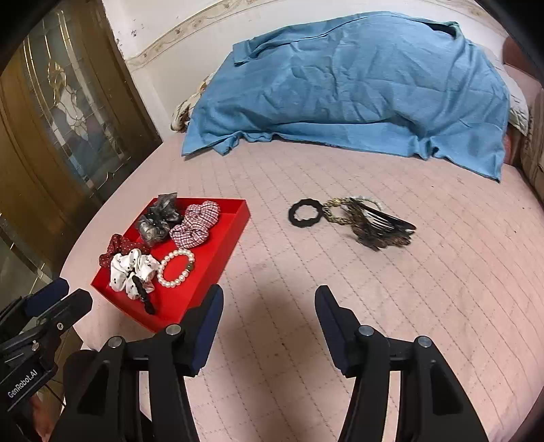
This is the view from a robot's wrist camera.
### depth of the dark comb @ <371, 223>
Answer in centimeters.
Maybe 24.5 cm.

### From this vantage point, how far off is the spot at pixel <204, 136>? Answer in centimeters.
It's about 60.2 cm away.

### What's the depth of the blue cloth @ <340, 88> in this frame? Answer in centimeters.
Around 37.7 cm.

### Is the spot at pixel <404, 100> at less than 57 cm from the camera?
Yes

